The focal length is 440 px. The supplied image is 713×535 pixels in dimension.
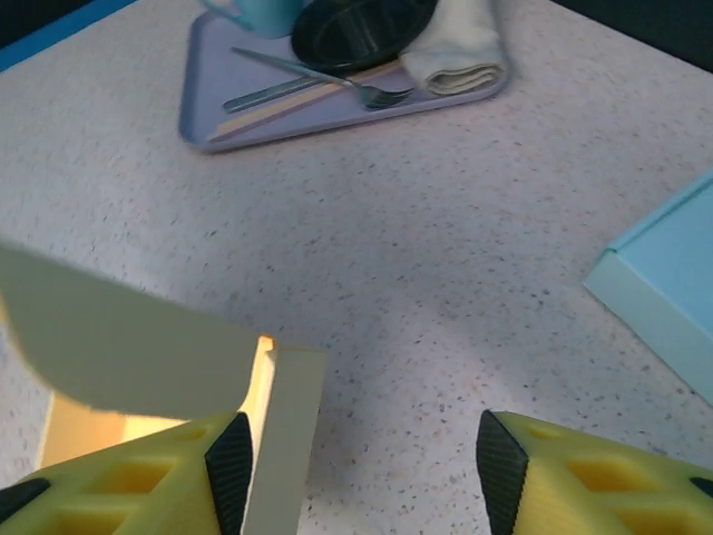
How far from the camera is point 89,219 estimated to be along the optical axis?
0.382m

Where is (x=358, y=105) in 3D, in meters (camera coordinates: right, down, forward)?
(0.000, -0.151, 0.394)

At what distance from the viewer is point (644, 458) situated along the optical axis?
67mm

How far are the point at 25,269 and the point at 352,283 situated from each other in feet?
0.757

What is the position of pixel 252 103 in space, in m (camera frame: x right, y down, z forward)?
(-0.101, -0.161, 0.415)

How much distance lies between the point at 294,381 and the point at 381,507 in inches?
4.58

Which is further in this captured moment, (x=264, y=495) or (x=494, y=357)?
(x=494, y=357)

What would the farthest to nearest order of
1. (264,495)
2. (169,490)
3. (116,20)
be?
1. (116,20)
2. (264,495)
3. (169,490)

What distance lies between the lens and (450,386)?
272 mm

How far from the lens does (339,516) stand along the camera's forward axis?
0.246 m

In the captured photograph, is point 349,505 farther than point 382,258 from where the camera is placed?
No

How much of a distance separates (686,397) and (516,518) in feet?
0.801

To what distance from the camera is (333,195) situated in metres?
0.356

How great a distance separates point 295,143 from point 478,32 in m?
0.188

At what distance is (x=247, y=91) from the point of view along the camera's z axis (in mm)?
427

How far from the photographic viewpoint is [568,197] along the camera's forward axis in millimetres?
324

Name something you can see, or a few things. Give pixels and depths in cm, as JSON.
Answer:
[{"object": "tray", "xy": [211, 128], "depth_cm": 40.9}]

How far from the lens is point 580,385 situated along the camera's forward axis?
26.2 cm
